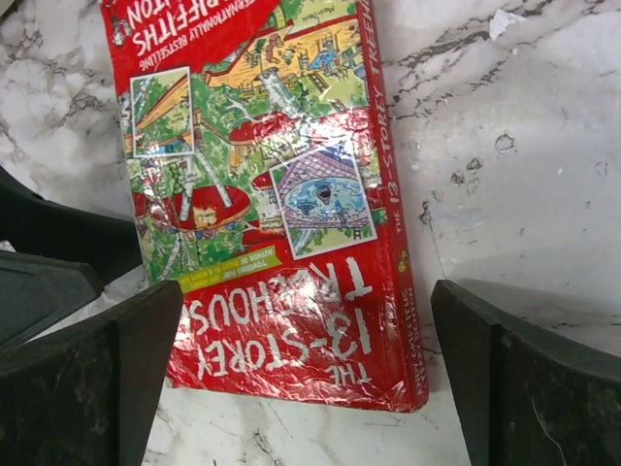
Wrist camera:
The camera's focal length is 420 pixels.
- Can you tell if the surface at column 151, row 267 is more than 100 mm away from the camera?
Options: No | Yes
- Yes
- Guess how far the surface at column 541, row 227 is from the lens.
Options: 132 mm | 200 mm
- 132 mm
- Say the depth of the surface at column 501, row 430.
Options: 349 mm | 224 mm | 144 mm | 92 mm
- 92 mm
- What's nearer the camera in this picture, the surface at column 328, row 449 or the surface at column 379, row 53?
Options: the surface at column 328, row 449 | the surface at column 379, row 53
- the surface at column 379, row 53
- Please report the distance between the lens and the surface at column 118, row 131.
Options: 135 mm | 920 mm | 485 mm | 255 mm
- 255 mm
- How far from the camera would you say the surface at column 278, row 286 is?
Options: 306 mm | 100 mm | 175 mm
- 175 mm
